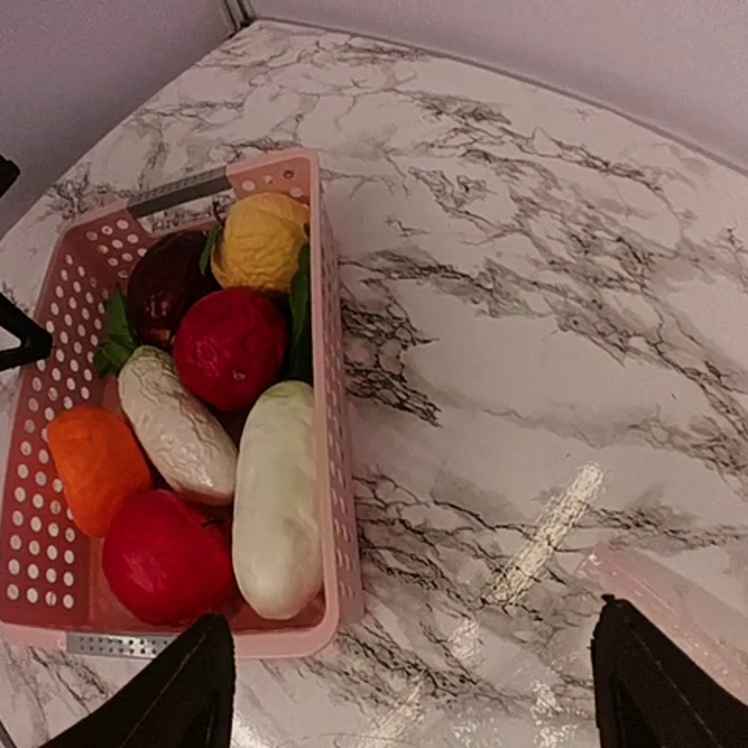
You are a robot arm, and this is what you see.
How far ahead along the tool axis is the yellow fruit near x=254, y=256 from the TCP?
24.5 centimetres
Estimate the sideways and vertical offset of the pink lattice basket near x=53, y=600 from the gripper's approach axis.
21.0 centimetres to the left / 14.9 centimetres down
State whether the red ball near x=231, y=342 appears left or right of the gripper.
Left
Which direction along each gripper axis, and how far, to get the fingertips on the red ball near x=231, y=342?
9.6 centimetres to the left / 2.6 centimetres down / 20.6 centimetres forward
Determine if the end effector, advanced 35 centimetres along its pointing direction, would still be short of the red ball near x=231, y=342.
No
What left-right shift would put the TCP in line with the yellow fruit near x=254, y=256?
8.8 centimetres to the left
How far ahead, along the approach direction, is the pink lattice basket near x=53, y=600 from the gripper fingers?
10.8 centimetres
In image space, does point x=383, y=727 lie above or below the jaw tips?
Below
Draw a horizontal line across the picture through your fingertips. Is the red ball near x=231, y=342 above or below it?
Above
